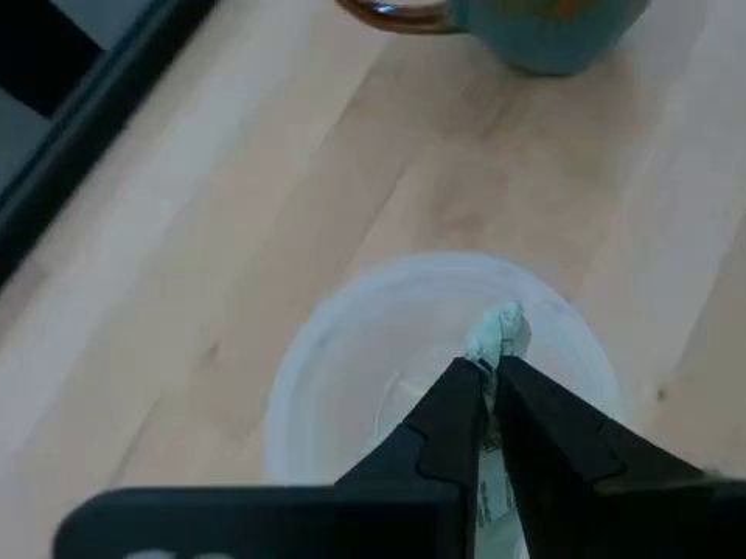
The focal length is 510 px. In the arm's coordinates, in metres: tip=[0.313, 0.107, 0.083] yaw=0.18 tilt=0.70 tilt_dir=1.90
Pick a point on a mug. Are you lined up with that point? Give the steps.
Mug: pixel (546, 36)
Where the gripper would land if it went straight down: (494, 413)
Gap right in the picture ≈ 0.027 m
Gap up in the picture ≈ 0.135 m
Picture right, in the arm's axes = (cos(yaw), sin(yaw)) = (cos(0.18), sin(0.18)) = (0.984, 0.179)
Picture up, in the arm's axes = (-sin(yaw), cos(yaw)) = (-0.179, 0.984)
Move = gap right · picture right + gap up · picture up = 0.027 · (0.984, 0.179) + 0.135 · (-0.179, 0.984) = (0.002, 0.138) m
Goal = tip + move = (0.313, 0.107) + (0.002, 0.138) = (0.315, 0.245) m
Length of the move = √(0.002² + 0.138²) = 0.138 m
Lined up (within 0.02 m)? 0.138 ≥ 0.02, so no
